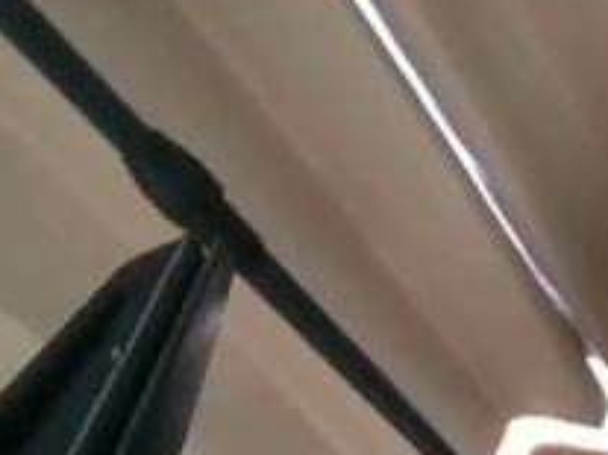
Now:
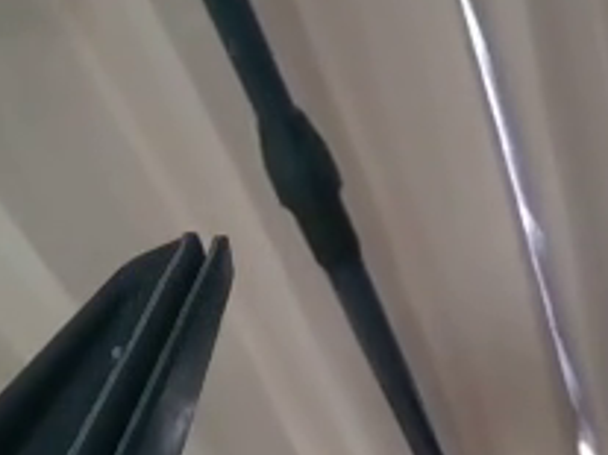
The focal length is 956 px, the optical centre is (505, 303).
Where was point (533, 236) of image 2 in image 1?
[479, 177]
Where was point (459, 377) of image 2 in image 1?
[448, 327]
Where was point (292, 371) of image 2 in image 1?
[282, 359]
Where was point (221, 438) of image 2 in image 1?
[236, 435]
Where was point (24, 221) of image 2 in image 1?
out of view
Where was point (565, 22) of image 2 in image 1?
out of view
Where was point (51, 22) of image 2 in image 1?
out of view
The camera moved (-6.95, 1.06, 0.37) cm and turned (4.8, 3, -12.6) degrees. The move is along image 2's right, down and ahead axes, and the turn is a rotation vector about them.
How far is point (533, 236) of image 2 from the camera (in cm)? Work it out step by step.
Same point in image 1: (479, 177)
Lens distortion: small
Without the rotation = (479, 177) rotated by (-4.8, -3, 12.6) degrees = (449, 249)
Parallax in x = 449 − 533 = -84 px
Pixels from centre = 449 − 505 = -56 px
Depth = (focal length × move right − pixels from centre × move ahead) ÷ parallax = (956 × (-6.95) − (-56) × 0.37) ÷ (-84) = (-6644.2 − (-20.72)) ÷ (-84) = -6623.48 ÷ (-84) = 78.9 cm
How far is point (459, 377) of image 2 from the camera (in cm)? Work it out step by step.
Same point in image 1: (448, 327)
Lens distortion: small
Without the rotation = (448, 327) rotated by (-4.8, -3, 12.6) degrees = (385, 388)
Parallax in x = 385 − 459 = -74 px
Pixels from centre = 385 − 505 = -120 px
Depth = (focal length × move right − pixels from centre × move ahead) ÷ parallax = (956 × (-6.95) − (-120) × 0.37) ÷ (-74) = (-6644.2 − (-44.4)) ÷ (-74) = -6599.8 ÷ (-74) = 89.2 cm
